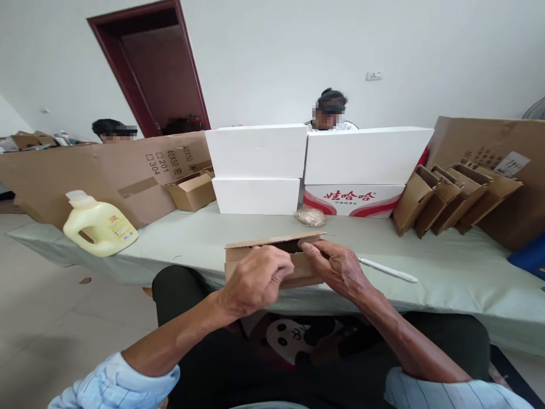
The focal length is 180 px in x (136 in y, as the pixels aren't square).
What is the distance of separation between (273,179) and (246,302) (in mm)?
553

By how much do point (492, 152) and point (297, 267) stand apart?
853 millimetres

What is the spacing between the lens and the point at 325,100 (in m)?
1.17

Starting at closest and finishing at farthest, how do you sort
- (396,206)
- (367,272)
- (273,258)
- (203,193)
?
(273,258) < (367,272) < (396,206) < (203,193)

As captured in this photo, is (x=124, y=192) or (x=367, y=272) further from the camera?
(x=124, y=192)

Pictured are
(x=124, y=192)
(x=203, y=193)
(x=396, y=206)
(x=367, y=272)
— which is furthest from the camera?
(x=203, y=193)

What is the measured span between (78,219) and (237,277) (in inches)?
22.61

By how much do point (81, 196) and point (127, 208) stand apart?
169 millimetres

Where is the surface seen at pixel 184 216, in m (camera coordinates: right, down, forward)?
(-0.411, 0.076, 0.792)

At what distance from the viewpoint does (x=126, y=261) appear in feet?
2.00

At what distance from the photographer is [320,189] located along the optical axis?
2.353 feet

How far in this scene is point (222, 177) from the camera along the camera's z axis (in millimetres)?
696

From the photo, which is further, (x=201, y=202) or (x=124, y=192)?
(x=201, y=202)

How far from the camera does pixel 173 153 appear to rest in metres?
0.77

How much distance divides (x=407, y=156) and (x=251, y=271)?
0.67m

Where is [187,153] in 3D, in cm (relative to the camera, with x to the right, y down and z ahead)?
(-41.8, -32.7, 84.2)

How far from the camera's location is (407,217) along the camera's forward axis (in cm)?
60.1

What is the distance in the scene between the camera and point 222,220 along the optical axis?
76.0 cm

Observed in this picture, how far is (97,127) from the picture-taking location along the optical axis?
1.01 m

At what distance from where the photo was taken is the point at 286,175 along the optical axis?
26.67 inches

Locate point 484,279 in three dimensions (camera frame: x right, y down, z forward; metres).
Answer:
(0.552, 0.259, 0.519)

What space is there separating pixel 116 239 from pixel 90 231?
78mm
